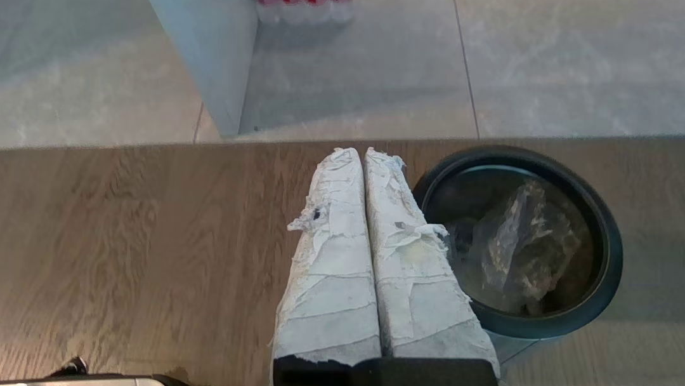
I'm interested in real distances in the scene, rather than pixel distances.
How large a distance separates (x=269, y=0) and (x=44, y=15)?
715 millimetres

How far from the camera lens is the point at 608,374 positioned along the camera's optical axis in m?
0.669

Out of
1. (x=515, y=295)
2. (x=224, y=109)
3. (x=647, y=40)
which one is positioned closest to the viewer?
(x=515, y=295)

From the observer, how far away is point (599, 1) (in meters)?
1.072

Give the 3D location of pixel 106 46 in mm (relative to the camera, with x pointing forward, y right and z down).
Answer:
(1076, -644, -399)

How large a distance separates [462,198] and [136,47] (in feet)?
3.233

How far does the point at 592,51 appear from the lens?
0.989 m

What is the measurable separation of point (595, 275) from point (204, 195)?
2.270ft

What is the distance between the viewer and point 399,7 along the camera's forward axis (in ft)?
3.577

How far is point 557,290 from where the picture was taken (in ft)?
1.613

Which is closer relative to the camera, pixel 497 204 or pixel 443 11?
pixel 497 204

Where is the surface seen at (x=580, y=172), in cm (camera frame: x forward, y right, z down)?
(83.8, 47.7, -4.2)

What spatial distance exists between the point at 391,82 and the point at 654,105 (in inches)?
22.51

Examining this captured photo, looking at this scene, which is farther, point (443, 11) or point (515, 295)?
point (443, 11)

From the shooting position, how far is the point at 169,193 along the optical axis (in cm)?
84.5

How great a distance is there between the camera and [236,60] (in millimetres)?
883

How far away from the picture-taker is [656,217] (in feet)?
2.588

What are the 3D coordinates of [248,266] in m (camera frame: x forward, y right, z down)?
(0.763, -0.177, 0.139)

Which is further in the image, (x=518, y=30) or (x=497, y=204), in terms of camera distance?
(x=518, y=30)

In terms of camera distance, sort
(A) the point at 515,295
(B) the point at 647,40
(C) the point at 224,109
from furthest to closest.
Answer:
(B) the point at 647,40 > (C) the point at 224,109 > (A) the point at 515,295

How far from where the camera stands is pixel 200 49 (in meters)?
0.699

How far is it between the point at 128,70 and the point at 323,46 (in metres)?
0.508

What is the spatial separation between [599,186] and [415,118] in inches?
15.25
